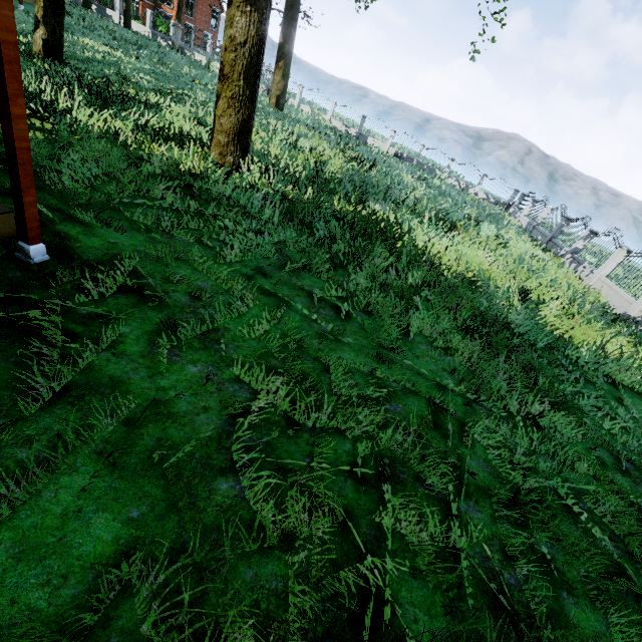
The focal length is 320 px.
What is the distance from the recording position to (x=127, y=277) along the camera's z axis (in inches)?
154

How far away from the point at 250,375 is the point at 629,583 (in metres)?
3.99

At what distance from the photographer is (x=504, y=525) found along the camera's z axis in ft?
10.2

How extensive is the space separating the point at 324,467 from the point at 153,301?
105 inches

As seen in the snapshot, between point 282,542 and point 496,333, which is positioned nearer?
point 282,542

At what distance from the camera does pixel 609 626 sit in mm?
2760

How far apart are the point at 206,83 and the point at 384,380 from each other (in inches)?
984

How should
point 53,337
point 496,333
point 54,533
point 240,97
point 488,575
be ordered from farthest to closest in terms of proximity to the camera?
point 240,97
point 496,333
point 53,337
point 488,575
point 54,533

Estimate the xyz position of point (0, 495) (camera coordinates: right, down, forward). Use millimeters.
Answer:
(-1955, 1062, 1958)

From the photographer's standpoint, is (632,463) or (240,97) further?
(240,97)

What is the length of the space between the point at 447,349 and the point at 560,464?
209 cm

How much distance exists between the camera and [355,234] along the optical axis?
8.18m

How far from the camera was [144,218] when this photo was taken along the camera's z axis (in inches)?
202

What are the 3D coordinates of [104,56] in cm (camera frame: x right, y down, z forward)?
(-1038, -1269, 1541)

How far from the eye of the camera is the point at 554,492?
379 cm

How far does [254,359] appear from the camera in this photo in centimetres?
350

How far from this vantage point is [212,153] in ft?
26.3

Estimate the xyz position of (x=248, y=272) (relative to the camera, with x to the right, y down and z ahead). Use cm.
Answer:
(-114, -76, 504)

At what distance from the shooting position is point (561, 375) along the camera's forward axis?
646 centimetres

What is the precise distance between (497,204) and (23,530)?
1402 inches

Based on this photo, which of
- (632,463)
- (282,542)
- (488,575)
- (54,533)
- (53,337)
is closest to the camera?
(54,533)

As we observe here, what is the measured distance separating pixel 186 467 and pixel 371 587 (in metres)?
1.62

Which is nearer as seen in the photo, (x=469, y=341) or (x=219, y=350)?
(x=219, y=350)
